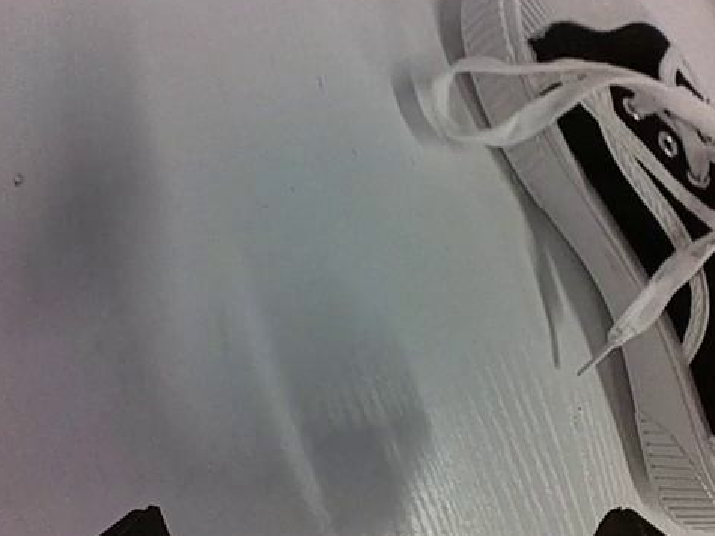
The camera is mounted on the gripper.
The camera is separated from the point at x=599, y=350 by 17.5 cm.
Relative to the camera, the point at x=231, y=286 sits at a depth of 15.4 cm.
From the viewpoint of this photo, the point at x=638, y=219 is 13.4 cm away.
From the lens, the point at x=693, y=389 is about 13.1 cm away.
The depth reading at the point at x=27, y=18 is 15.5 cm.
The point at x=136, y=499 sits 13.6 cm from the camera.
